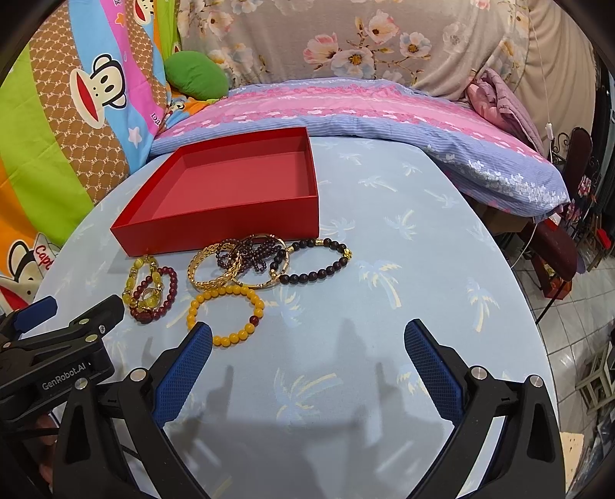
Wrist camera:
The spot at x=354, y=311 and the spot at x=128, y=212 differ in depth, and the closer of them is the spot at x=354, y=311.
Judging by eye, the spot at x=380, y=331 is 0.169 m from the camera.
The z-distance from the camera to the spot at x=498, y=258 is 0.210 m.
Measured point to point, the spot at x=504, y=293 and the spot at x=380, y=331 are 0.144 m apart.
Judging by eye, the spot at x=230, y=248 is 0.230 m from the camera.
The estimated depth of the spot at x=158, y=273 from the camera is 0.212 m.
The range from the camera to the spot at x=504, y=293 is 0.178 m.
